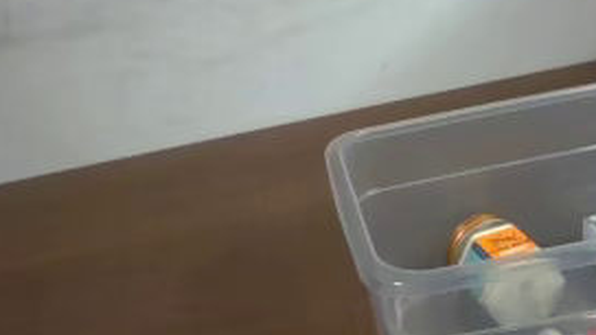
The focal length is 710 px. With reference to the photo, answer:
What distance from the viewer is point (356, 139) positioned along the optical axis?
353 millimetres

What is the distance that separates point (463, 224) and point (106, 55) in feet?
1.17

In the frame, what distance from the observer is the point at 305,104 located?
0.64 meters

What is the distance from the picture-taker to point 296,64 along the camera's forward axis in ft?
2.04

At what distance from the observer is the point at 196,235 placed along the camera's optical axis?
0.49m

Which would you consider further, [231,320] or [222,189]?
[222,189]

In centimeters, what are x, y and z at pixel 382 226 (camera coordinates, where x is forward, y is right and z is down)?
(37.4, 4.5, 3.1)

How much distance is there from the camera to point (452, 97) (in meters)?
0.63

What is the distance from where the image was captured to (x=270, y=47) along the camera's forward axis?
2.013 feet

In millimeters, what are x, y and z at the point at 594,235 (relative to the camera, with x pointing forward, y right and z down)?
(372, 158, 36)

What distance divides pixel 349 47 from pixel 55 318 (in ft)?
1.09

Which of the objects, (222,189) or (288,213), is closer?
(288,213)

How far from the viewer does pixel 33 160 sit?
0.63 metres

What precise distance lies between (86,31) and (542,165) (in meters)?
0.39

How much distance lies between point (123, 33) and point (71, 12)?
0.144 feet

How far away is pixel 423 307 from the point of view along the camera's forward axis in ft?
0.84

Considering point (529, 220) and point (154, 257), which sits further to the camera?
point (154, 257)

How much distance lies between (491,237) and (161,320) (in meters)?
0.19

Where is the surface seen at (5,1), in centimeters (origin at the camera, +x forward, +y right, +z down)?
(57.2, -23.1, -13.1)

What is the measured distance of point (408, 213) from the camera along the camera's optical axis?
0.37 metres

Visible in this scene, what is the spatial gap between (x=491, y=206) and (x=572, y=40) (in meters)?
0.33

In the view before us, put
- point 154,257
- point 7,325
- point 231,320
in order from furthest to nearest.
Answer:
1. point 154,257
2. point 7,325
3. point 231,320

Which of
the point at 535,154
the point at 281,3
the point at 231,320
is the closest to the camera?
the point at 535,154
